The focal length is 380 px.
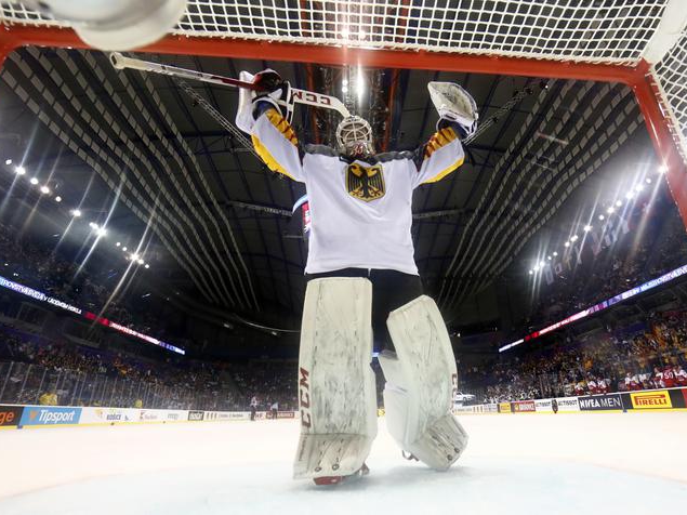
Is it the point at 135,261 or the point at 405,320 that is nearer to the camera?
the point at 405,320

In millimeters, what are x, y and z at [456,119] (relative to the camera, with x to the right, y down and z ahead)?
(545, -669, 1872)

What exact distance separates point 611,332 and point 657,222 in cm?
473

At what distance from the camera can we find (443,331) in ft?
5.47

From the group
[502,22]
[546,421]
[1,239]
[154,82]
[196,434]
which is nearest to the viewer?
[502,22]

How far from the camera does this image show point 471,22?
1.47 metres

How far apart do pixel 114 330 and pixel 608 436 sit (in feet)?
64.4

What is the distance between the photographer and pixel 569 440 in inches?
107

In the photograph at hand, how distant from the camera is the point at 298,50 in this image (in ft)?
5.10

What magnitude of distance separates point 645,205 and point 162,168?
52.8 ft

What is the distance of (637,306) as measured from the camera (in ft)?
49.0

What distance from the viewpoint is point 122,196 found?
42.3 ft

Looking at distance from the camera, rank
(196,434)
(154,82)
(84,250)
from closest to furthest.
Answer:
(196,434) → (154,82) → (84,250)

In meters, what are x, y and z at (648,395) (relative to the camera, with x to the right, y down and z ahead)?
(6.65, 3.01, 8.48)

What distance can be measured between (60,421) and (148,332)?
12118 millimetres

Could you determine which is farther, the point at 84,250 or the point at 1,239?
the point at 84,250

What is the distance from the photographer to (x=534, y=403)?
43.3 feet

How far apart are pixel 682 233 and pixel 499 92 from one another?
27.6ft

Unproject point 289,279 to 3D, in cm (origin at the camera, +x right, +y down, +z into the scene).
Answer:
(-305, 125, 2148)

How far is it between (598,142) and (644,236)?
6.33 metres

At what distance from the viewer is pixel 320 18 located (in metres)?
1.49

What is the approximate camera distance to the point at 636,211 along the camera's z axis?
45.5 feet

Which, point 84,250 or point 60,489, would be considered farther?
point 84,250
